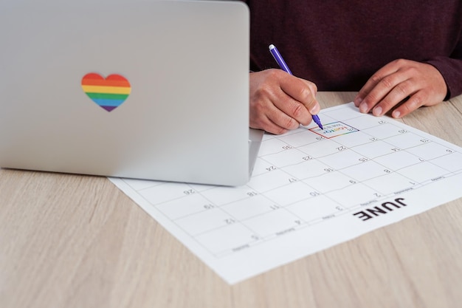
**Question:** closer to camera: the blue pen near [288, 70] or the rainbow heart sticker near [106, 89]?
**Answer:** the rainbow heart sticker

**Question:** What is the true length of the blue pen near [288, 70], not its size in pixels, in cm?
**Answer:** 13.5 centimetres

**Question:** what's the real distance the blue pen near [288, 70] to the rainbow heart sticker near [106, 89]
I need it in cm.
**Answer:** 32.3 centimetres

